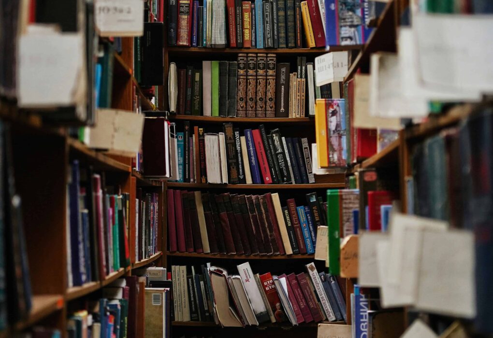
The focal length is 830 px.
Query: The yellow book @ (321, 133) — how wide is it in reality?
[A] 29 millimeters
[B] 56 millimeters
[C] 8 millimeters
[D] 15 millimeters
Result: A
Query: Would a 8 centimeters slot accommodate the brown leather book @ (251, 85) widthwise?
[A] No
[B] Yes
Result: B
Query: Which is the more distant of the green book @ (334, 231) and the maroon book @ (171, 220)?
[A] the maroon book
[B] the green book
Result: A
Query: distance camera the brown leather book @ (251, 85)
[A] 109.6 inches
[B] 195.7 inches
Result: A
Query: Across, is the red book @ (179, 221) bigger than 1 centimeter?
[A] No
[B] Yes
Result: B
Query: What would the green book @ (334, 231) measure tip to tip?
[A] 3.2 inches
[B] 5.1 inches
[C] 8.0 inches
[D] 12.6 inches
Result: C
